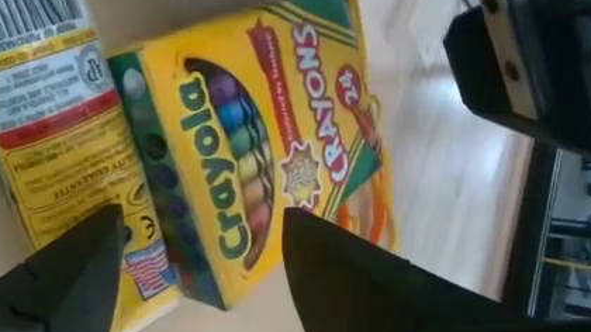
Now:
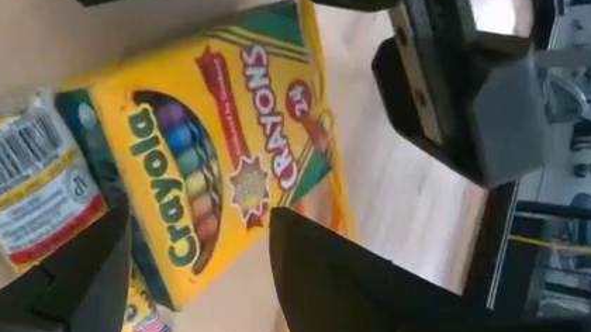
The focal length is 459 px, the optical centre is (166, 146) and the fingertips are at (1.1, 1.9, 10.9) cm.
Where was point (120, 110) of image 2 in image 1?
[171, 77]
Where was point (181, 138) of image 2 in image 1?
[233, 114]
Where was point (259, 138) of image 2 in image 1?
[310, 123]
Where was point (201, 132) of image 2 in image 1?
[253, 111]
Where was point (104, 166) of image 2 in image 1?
[152, 141]
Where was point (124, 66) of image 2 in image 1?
[175, 31]
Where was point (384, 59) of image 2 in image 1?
[461, 34]
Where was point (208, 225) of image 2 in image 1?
[260, 215]
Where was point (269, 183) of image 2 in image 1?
[320, 174]
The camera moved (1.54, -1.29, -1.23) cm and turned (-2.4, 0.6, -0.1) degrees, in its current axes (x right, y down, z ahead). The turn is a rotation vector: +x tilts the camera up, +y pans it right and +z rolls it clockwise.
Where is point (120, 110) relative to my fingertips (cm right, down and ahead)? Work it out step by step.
In image 1: (171, 77)
Lens distortion: small
With the camera's turn undone = (171, 77) rotated by (2.4, -0.6, 0.1) degrees = (166, 57)
Shift in y = 57 - 110 = -53 px
Pixels from centre = 57 - 146 = -89 px
Depth = (focal length * move down - pixels from centre * move ahead) / shift = (459 * (-1.29) - (-89) * (-1.23)) / (-53) = (-592.11 - 109.47) / (-53) = -701.58 / (-53) = 13.2 cm
Right of the camera = (x - centre x) * depth / focal length = (120 - 166) * 13.2 / 459 = -1.3 cm
Down from the camera = (y - centre y) * depth / focal length = (110 - 146) * 13.2 / 459 = -1.0 cm
From the fingertips = (right, down, depth) - fingertips = (-1.3, -1.0, 13.2) - (1.1, 1.9, 10.9) = (-2.4, -2.9, 2.3) cm
If I closed now, would that point be between the fingertips? no
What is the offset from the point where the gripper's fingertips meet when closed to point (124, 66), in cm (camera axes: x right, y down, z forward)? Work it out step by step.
In image 1: (175, 31)
Lens distortion: small
With the camera's turn undone = (175, 31) rotated by (2.4, -0.6, 0.1) degrees = (170, 10)
Shift in y = 10 - 66 = -56 px
Pixels from centre = 10 - 146 = -136 px
Depth = (focal length * move down - pixels from centre * move ahead) / shift = (459 * (-1.29) - (-136) * (-1.23)) / (-56) = (-592.11 - 167.28) / (-56) = -759.39 / (-56) = 13.6 cm
Right of the camera = (x - centre x) * depth / focal length = (124 - 166) * 13.6 / 459 = -1.2 cm
Down from the camera = (y - centre y) * depth / focal length = (66 - 146) * 13.6 / 459 = -2.4 cm
From the fingertips = (right, down, depth) - fingertips = (-1.2, -2.4, 13.6) - (1.1, 1.9, 10.9) = (-2.3, -4.3, 2.7) cm
If I closed now, would that point be between the fingertips? no
